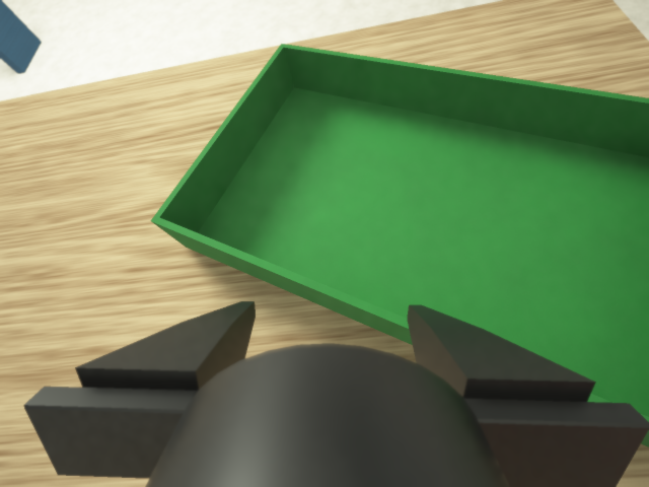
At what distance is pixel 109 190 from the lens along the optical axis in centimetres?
28.2

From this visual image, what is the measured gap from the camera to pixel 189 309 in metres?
0.219

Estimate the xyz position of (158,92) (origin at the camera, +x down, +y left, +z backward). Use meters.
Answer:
(-0.165, 0.181, -0.333)

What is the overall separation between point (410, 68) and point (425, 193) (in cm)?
9.6

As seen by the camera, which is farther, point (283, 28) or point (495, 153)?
point (283, 28)

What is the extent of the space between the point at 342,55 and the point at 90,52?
2028 millimetres

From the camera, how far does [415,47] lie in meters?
0.303

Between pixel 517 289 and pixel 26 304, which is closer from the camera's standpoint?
pixel 517 289

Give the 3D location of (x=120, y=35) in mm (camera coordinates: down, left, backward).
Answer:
(-1117, 1095, -1634)

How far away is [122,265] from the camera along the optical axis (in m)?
0.244

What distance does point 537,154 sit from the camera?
22.7 centimetres

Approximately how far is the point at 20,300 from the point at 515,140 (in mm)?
411

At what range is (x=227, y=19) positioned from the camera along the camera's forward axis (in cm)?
154.1

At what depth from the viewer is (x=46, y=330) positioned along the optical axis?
0.229 meters

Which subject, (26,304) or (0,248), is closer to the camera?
(26,304)

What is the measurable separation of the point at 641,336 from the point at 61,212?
1.437 feet

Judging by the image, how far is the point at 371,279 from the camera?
20.6 cm
